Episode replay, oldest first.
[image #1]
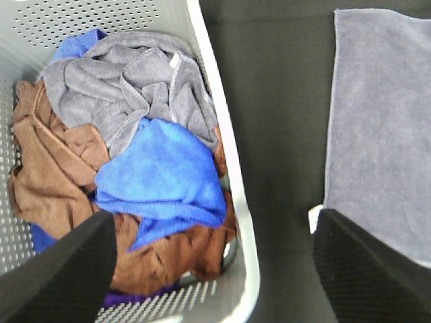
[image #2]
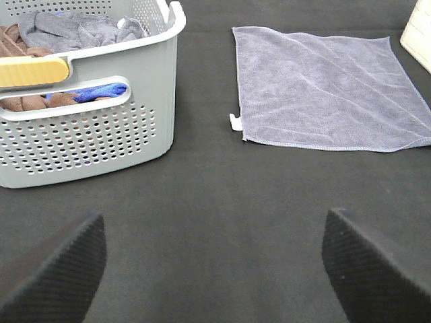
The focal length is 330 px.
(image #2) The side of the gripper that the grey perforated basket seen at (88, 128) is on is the left.
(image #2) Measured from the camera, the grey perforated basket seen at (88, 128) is 35.8 cm away.
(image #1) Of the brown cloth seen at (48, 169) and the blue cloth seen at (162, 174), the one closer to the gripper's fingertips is the blue cloth.
